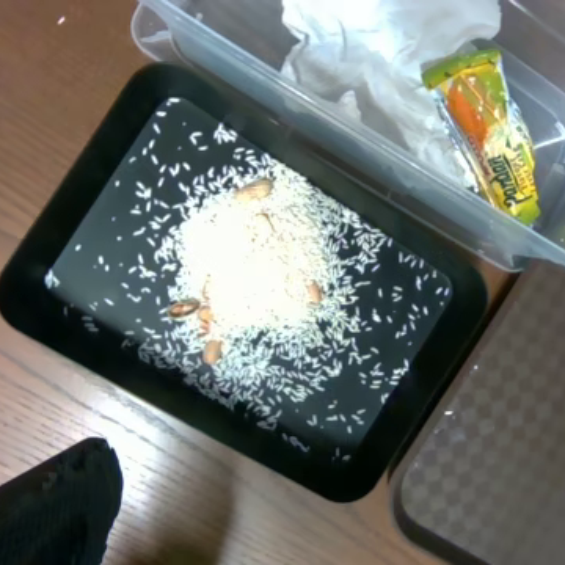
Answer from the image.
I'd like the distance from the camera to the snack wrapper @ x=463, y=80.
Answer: Around 13.0 in.
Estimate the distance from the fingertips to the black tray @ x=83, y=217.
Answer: It's 12.0 in.
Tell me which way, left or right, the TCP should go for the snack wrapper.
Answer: For the snack wrapper, it's right.
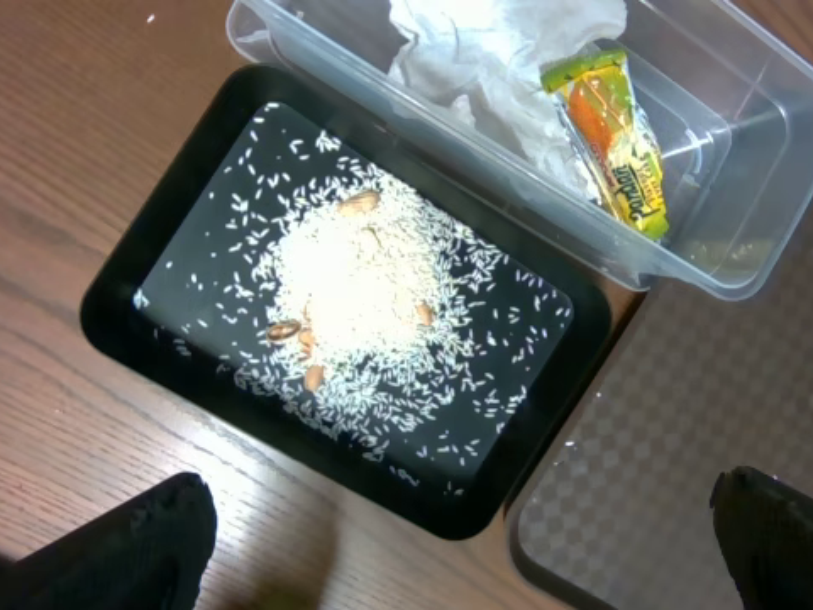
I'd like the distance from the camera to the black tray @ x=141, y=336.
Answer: Around 13.2 in.
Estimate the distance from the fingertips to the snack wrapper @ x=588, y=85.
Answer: It's 11.7 in.
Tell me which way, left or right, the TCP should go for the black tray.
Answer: For the black tray, it's left.
